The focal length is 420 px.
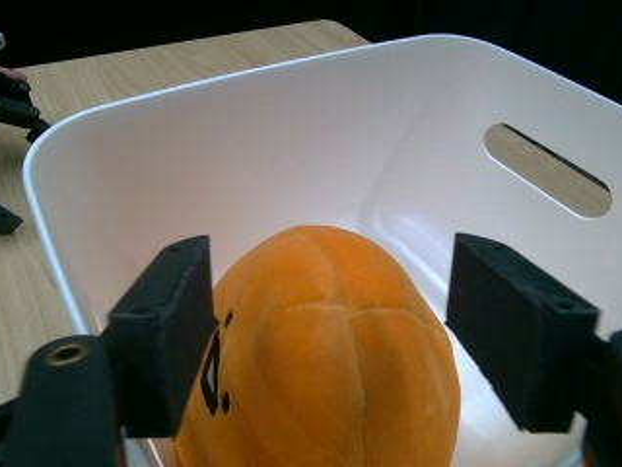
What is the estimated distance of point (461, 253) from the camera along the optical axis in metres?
0.095

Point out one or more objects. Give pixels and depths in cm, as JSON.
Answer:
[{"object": "white bin", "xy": [294, 146], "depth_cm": 24.8}, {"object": "orange plush pumpkin", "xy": [323, 351], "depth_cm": 10.6}]

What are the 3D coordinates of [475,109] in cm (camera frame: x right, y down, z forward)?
(10.5, -7.9, 27.4)

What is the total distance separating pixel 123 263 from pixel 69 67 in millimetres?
364

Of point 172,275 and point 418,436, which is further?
point 418,436

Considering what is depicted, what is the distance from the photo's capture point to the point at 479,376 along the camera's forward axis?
0.268m

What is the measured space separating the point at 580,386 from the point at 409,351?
0.153ft

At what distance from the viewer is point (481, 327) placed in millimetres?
88

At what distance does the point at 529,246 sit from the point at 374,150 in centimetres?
11.9

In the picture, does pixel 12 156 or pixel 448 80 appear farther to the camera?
pixel 12 156

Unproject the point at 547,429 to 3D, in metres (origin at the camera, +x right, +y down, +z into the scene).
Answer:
(0.041, 0.034, 0.074)

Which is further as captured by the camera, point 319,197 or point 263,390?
point 319,197

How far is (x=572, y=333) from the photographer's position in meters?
0.068

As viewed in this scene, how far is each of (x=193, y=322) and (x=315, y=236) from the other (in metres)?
0.065

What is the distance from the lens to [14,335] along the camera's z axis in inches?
9.69

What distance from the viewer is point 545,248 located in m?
0.270

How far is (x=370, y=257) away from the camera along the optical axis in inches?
5.33

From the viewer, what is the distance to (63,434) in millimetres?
49
